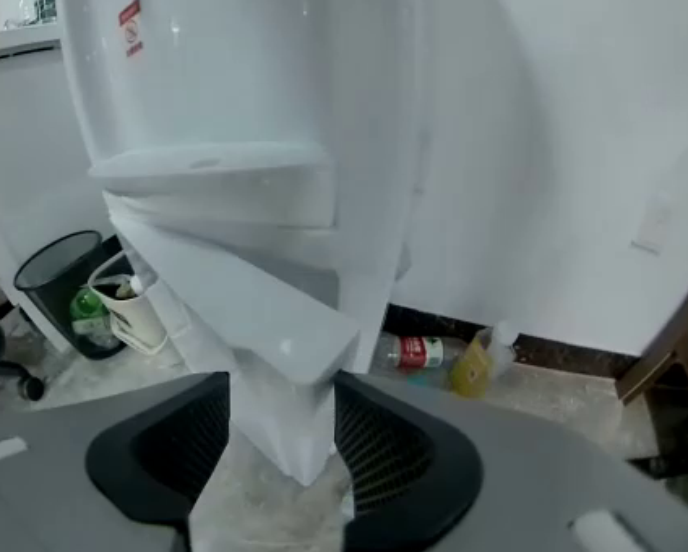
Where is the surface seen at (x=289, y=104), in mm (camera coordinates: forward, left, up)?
(102, 23, 85)

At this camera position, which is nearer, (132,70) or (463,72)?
(132,70)

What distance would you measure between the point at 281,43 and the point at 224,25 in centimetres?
3.9

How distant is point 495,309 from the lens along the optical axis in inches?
18.27

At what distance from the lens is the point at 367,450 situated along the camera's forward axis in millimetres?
88

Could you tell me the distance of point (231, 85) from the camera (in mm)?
101

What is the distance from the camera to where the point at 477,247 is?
0.398 meters

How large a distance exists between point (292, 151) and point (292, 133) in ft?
0.041

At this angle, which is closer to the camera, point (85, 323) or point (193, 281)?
point (193, 281)

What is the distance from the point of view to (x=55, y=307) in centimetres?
29.9

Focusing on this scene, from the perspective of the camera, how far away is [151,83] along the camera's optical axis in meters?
0.106

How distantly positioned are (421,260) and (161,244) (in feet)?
1.305

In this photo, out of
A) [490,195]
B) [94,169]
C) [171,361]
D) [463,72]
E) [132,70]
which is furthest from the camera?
[171,361]

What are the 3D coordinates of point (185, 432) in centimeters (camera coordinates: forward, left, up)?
(6.6, 5.0, -5.6)

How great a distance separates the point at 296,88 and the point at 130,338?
55.3cm

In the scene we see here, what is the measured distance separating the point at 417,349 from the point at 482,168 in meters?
0.356

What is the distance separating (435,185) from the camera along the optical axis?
0.352m

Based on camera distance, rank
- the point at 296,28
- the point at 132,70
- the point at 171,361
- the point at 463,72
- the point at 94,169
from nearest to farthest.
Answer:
1. the point at 296,28
2. the point at 132,70
3. the point at 94,169
4. the point at 463,72
5. the point at 171,361

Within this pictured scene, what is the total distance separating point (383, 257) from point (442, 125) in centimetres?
28.4

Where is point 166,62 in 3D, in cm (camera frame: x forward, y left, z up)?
(9.5, 10.7, 13.9)

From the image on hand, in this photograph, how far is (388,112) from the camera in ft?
0.253

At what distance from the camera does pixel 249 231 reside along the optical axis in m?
0.131
